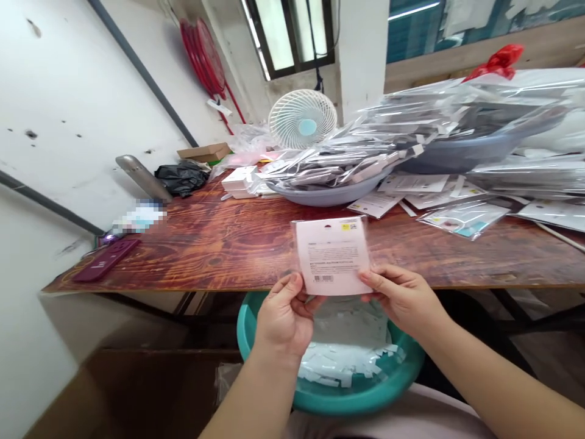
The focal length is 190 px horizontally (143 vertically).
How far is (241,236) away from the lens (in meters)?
0.498

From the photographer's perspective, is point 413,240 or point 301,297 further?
point 413,240

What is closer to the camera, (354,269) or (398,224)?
(354,269)

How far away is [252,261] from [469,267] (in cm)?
38.4

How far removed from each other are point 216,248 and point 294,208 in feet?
0.827

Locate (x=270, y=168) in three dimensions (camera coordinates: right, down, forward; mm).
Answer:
(-61, -191, 534)

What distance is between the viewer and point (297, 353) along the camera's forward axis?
8.65 inches

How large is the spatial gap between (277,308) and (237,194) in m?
0.549

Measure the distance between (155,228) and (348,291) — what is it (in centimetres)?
67.0

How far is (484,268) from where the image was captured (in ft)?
0.977

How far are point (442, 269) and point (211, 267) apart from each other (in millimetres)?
439

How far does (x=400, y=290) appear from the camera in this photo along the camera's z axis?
0.702 feet

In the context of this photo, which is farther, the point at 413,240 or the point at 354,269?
the point at 413,240

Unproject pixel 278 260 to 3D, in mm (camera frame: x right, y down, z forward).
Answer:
(-29, 114, 398)

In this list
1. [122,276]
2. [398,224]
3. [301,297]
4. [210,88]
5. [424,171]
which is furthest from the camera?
[210,88]

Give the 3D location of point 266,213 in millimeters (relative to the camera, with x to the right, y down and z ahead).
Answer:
(-78, -25, 568)

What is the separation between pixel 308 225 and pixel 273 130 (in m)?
0.504

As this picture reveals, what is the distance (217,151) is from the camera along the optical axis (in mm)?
919

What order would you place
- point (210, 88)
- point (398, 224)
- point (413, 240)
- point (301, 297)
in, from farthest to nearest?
point (210, 88) > point (398, 224) > point (413, 240) > point (301, 297)

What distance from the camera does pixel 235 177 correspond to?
66.5 cm

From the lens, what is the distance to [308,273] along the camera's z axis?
0.833 ft

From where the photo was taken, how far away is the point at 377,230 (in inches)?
16.24

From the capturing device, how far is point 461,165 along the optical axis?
456 mm
